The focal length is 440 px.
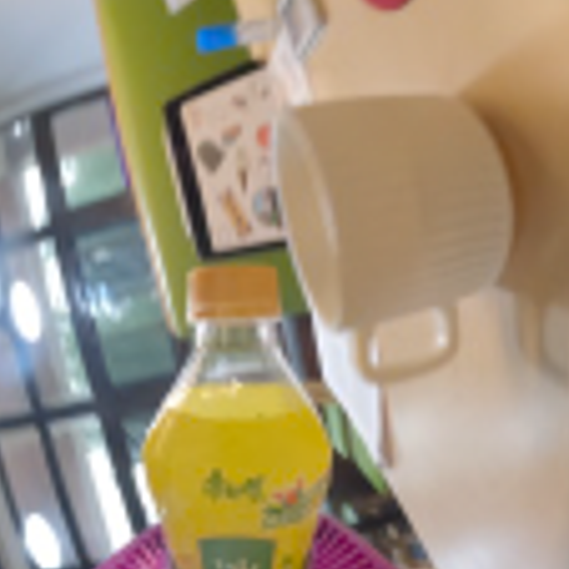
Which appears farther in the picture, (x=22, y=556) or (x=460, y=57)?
(x=22, y=556)

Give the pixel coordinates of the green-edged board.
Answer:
[239, 62]

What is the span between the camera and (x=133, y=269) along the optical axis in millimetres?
2942

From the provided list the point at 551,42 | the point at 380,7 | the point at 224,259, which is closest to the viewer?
the point at 551,42

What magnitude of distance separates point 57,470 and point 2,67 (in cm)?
292.5

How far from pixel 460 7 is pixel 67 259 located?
10.408 feet

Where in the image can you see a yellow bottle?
(239, 490)

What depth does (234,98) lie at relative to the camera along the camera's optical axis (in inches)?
21.10

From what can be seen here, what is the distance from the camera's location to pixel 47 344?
2861 millimetres

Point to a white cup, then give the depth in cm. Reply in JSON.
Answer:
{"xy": [405, 203], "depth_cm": 11.7}

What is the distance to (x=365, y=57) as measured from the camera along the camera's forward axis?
0.763ft

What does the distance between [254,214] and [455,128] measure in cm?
46.2

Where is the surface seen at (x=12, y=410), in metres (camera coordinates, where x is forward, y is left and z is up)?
(2.811, 2.080, -0.916)

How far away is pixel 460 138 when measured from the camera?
127 mm

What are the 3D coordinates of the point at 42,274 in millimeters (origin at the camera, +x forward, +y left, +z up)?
(2847, 1731, 118)

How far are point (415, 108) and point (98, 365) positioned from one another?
10.404 feet

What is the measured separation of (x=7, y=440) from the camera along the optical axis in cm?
278.6

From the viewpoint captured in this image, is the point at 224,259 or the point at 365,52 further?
the point at 224,259

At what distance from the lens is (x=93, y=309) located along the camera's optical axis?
291.0 cm

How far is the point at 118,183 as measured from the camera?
2890mm
